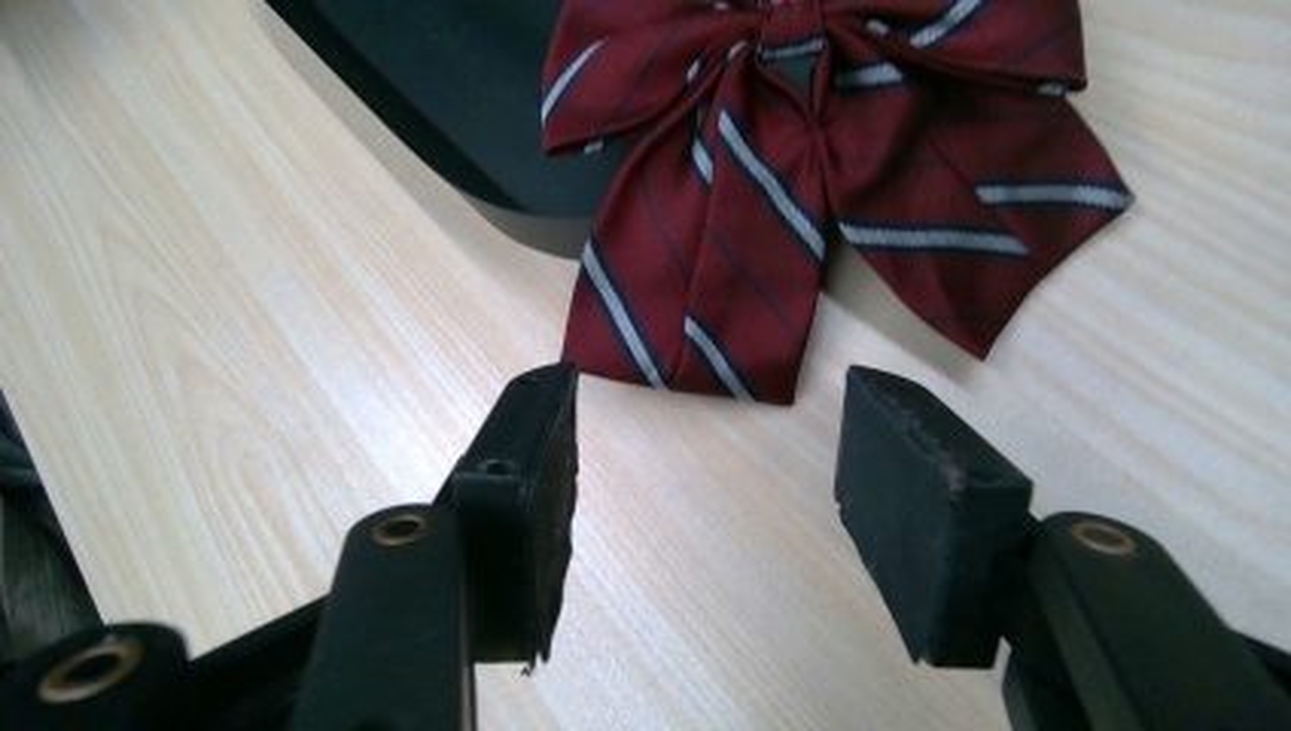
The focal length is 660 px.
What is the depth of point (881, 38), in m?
0.150
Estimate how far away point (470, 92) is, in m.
0.237
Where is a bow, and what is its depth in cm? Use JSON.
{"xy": [921, 153], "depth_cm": 15.8}
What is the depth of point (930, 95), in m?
0.155
